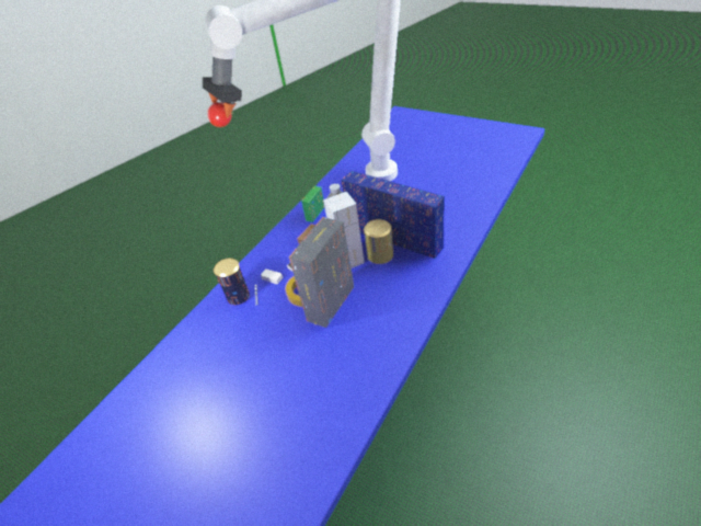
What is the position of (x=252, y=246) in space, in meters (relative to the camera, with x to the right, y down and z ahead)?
(-0.533, -0.092, 2.703)

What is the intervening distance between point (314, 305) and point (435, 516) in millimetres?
884

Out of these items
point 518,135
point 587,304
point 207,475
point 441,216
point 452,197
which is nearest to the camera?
point 207,475

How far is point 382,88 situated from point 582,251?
1.415 metres

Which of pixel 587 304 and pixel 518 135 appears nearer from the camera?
pixel 518 135

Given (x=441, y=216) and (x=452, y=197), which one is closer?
(x=441, y=216)

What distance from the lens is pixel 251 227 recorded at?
2.824 m

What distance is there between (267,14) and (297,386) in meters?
0.934

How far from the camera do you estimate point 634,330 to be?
2.021 metres

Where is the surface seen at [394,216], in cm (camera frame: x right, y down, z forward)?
(12.4, -13.0, 139.0)

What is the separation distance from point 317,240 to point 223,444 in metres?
0.494

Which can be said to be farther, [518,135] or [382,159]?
[518,135]

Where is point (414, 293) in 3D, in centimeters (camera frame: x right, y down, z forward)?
(17.1, 8.0, 132.4)

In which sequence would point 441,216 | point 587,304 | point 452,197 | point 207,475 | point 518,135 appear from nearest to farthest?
point 207,475 < point 441,216 < point 452,197 < point 518,135 < point 587,304

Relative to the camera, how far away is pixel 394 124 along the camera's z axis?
1994mm

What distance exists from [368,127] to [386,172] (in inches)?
6.33

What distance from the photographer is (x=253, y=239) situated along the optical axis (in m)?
2.743

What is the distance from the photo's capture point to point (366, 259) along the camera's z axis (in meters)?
1.442

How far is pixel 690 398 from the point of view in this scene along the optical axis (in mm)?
1785

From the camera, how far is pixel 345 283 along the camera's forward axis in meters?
1.309

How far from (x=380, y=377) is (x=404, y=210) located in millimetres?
462

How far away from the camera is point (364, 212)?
145.3cm

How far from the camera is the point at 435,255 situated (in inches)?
55.04
